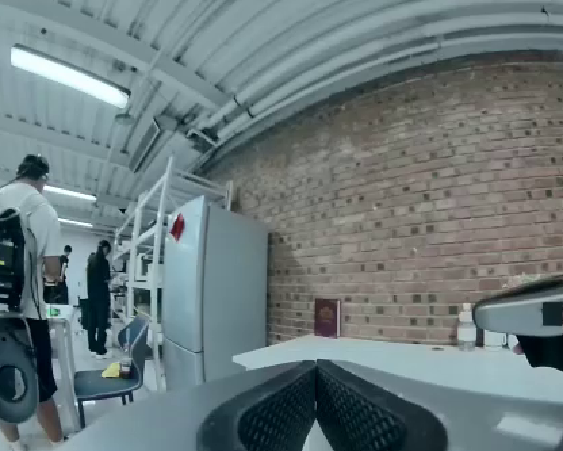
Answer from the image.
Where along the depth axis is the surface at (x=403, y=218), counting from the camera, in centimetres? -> approx. 99.1 cm
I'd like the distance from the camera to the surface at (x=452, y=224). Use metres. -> approx. 0.814 m
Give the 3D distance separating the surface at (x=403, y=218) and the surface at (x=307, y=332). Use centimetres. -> approx. 91.7 cm
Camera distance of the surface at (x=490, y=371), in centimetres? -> approx. 34.8 cm
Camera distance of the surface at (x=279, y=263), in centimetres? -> approx. 149.7 cm
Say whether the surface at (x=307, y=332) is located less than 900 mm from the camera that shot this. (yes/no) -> no
